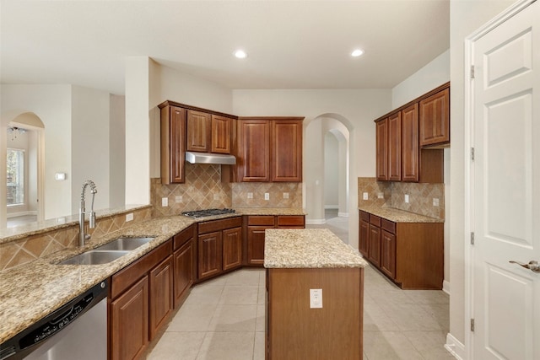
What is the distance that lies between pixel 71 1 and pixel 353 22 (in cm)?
270

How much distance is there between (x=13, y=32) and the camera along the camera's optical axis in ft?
8.14

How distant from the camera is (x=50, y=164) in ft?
13.1

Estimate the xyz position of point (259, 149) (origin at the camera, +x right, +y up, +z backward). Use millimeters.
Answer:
(-177, 510, -3785)

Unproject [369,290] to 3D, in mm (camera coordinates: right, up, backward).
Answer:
(1304, -1454, -2965)

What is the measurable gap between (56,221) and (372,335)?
2.98 meters

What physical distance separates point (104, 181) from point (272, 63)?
3794 mm

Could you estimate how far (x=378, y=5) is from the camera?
6.93ft

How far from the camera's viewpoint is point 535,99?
52.6 inches

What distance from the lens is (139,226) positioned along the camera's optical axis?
2.57m

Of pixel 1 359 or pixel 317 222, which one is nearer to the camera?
pixel 1 359

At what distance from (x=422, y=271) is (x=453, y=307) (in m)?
1.11

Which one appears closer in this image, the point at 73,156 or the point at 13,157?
the point at 73,156

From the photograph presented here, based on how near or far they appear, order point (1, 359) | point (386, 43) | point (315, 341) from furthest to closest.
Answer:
point (386, 43)
point (315, 341)
point (1, 359)

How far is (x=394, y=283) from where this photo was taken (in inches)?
121

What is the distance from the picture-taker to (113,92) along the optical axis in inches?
172

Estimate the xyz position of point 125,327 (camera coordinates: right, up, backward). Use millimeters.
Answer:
(-994, -1015, -1549)

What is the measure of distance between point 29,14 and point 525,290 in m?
4.63

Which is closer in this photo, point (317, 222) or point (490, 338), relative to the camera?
point (490, 338)

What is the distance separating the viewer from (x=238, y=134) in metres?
3.81

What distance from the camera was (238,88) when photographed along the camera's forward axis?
4.07m

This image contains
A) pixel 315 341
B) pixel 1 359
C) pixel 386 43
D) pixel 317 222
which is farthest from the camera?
pixel 317 222

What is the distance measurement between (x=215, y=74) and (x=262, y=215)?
233 centimetres
